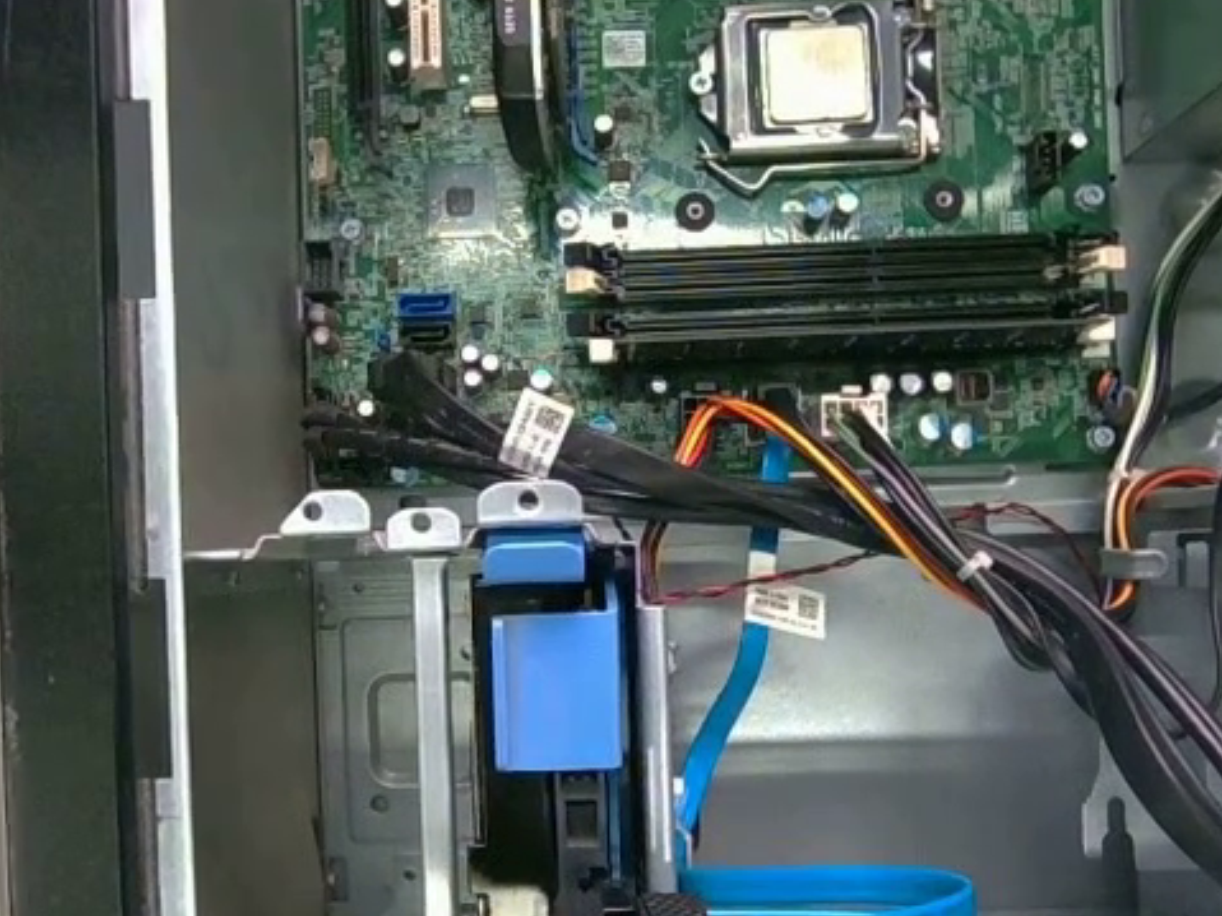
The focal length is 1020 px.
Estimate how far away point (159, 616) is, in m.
0.161
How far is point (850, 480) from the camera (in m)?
0.254
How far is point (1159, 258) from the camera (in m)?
0.310
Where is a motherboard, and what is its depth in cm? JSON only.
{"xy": [641, 169], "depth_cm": 31.0}
